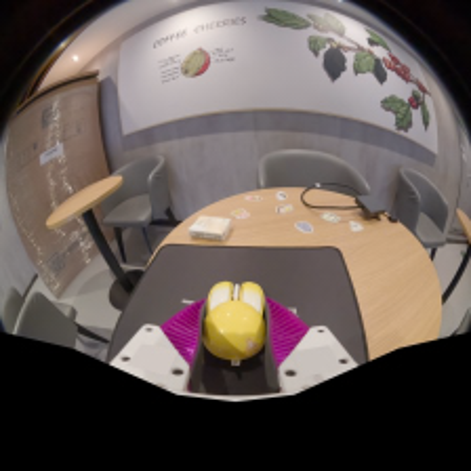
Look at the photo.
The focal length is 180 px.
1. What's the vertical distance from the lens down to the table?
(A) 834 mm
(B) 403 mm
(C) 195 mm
C
